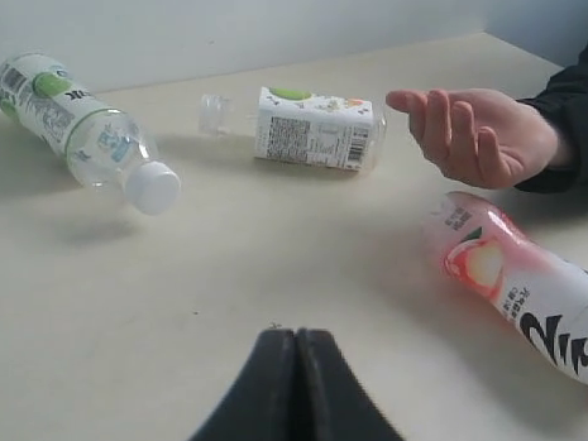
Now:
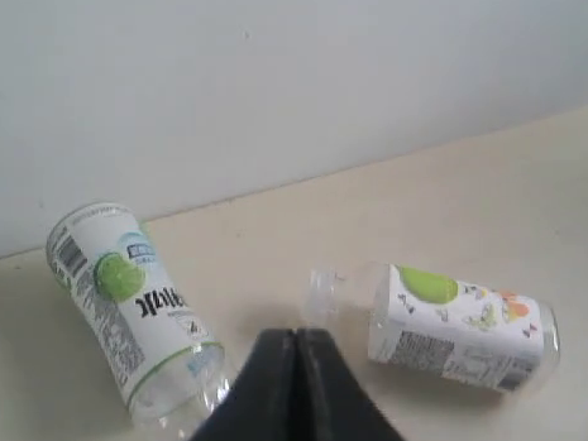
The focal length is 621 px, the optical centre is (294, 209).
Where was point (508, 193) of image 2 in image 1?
[363, 83]
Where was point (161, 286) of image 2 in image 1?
[84, 90]
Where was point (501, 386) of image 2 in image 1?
[350, 158]
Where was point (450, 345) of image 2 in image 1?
[307, 124]
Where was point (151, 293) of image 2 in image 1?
[77, 91]
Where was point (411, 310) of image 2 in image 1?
[276, 103]
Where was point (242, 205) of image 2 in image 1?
[151, 89]
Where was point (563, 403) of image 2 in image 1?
[401, 177]
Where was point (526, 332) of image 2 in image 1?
[360, 112]
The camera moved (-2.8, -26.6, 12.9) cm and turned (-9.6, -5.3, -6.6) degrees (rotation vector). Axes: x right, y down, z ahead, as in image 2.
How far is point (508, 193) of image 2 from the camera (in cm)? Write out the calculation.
In image 1: (363, 83)
Lens distortion: small
With the camera's turn undone = (363, 83) rotated by (9.6, 5.3, 6.6) degrees = (448, -20)
Disparity in y = -20 - 193 = -213 px
Pixels from centre = -20 - 209 = -229 px
Depth = (focal length · move down - pixels from centre · move ahead) / disparity = (621 · (-26.6) - (-229) · 12.9) / (-213) = (-16518.6 - (-2954.1)) / (-213) = -13564.5 / (-213) = 63.7 cm
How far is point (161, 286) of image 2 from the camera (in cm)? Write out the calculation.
In image 1: (84, 90)
Lens distortion: small
With the camera's turn undone = (84, 90) rotated by (9.6, 5.3, 6.6) degrees = (159, -39)
Disparity in y = -39 - 286 = -325 px
Pixels from centre = -39 - 209 = -248 px
Depth = (focal length · move down - pixels from centre · move ahead) / disparity = (621 · (-26.6) - (-248) · 12.9) / (-325) = (-16518.6 - (-3199.2)) / (-325) = -13319.4 / (-325) = 41.0 cm
